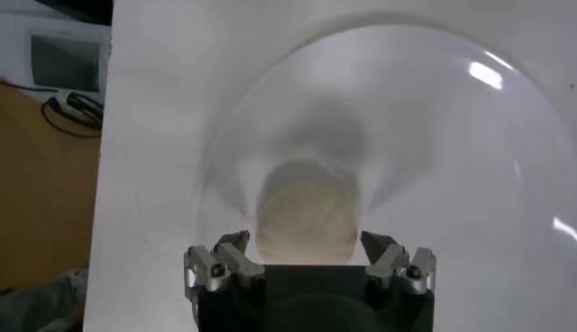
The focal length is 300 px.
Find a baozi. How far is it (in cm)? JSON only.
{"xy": [306, 217], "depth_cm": 26.0}
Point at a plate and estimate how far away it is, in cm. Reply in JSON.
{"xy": [433, 136], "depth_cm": 25.2}
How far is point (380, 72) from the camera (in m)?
0.242
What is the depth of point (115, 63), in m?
0.247
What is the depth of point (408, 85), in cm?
24.4
